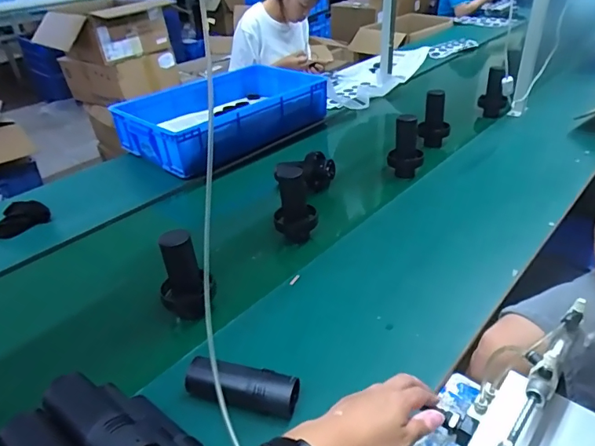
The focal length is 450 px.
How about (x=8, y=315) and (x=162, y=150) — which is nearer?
(x=8, y=315)

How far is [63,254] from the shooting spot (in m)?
1.105

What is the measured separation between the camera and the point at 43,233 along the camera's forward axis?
1167 mm

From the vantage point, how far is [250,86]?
179.0 centimetres

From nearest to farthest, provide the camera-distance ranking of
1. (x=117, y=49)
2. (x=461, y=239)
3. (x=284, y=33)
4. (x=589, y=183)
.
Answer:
(x=461, y=239) → (x=589, y=183) → (x=284, y=33) → (x=117, y=49)

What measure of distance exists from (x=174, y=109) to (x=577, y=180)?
128.2cm

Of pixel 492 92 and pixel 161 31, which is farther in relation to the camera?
pixel 161 31

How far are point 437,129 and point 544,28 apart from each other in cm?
57.2

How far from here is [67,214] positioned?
1.215 metres

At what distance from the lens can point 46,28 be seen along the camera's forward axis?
2294 mm

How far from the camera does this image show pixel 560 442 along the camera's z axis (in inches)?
17.95

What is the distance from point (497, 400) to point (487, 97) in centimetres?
135.6

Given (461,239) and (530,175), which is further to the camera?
(530,175)

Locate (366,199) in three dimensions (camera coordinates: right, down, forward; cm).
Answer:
(31.8, -11.1, 209.3)

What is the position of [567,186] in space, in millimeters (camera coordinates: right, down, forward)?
(696, -94, 1167)

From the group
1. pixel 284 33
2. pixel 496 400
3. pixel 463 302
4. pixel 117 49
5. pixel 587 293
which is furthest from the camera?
pixel 117 49

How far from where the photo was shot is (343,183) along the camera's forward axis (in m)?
1.942

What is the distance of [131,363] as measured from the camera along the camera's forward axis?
902 millimetres

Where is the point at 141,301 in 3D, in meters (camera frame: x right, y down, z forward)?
(-0.307, 0.155, 0.891)

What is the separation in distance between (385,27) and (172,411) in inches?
66.76

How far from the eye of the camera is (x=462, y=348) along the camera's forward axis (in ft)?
2.526

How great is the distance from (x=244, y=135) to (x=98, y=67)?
1307 millimetres

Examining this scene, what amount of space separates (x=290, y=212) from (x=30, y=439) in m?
0.652
